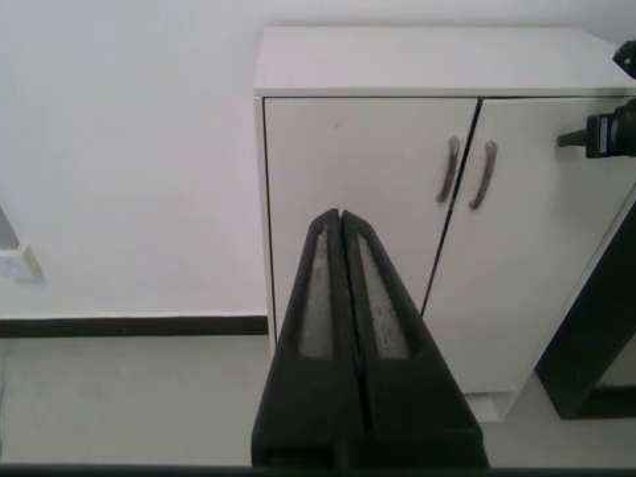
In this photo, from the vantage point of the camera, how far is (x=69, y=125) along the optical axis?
70.0 cm

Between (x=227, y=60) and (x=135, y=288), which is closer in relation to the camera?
(x=227, y=60)

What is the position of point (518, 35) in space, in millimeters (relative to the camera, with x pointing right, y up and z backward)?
(280, 284, -617)

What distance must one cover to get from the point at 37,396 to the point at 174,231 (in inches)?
19.18

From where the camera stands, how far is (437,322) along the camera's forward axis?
0.677 meters

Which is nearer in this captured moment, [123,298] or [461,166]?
[461,166]

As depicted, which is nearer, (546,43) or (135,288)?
(546,43)

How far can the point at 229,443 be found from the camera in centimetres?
86.0

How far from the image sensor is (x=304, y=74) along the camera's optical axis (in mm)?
450

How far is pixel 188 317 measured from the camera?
0.992 meters

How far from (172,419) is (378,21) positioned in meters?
0.832

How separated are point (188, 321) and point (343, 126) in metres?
0.705

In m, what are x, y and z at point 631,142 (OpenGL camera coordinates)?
(0.289, 0.089, -0.409)

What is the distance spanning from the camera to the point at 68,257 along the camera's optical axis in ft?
2.859

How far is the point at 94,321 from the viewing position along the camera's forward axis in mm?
982

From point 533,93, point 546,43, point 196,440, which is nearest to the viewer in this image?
point 533,93

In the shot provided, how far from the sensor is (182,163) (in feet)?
2.475

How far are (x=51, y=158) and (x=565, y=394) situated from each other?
1073mm

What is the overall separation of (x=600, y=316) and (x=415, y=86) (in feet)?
1.993

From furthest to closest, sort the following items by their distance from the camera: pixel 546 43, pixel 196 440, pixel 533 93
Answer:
pixel 196 440
pixel 546 43
pixel 533 93

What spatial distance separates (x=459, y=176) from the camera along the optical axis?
512 millimetres

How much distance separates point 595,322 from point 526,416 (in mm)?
270

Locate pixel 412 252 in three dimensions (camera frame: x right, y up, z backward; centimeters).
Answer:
(12.4, -1.8, -57.9)
